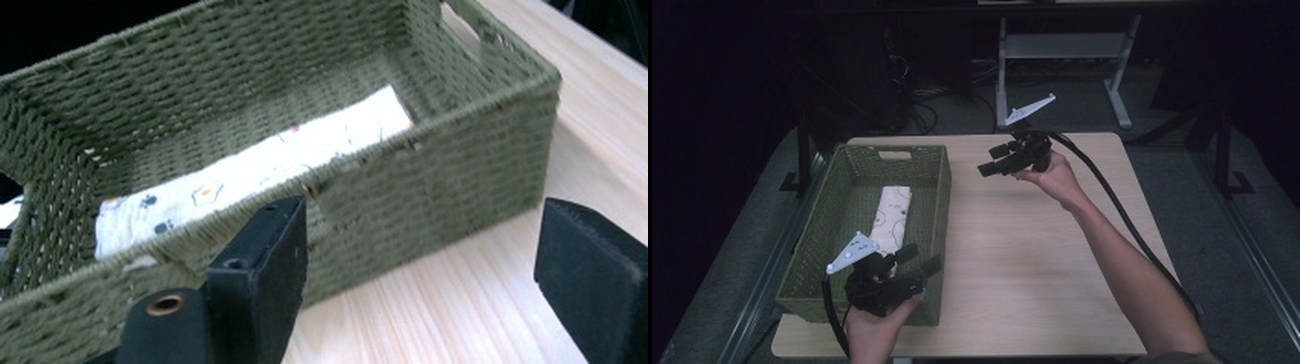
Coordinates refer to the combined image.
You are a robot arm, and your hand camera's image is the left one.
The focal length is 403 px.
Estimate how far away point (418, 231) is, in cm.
27.7
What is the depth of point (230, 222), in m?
0.21
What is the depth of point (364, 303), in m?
0.29
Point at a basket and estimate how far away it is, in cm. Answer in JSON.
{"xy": [436, 185], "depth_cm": 25.0}
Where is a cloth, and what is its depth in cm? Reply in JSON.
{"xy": [270, 170], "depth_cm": 35.1}
